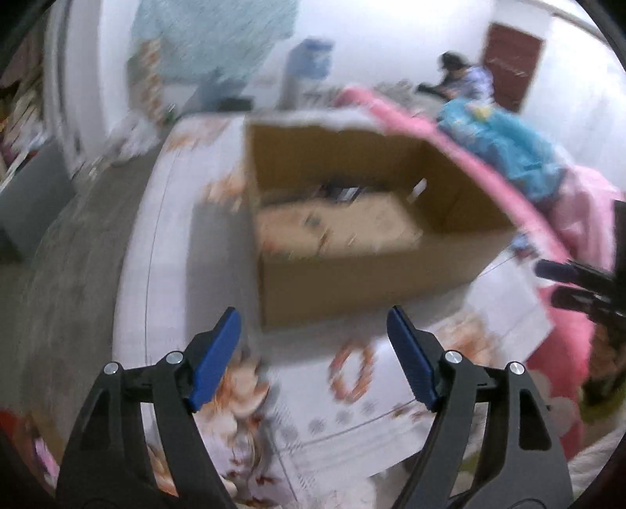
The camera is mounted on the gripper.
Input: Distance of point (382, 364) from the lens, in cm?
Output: 20.3 cm
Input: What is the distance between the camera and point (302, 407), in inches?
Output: 6.6 in
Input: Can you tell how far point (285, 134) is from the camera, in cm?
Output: 28.2 cm
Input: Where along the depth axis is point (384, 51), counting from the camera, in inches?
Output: 59.8 in
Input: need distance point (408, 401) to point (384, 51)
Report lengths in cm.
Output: 238.6 cm
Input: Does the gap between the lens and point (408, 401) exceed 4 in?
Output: yes
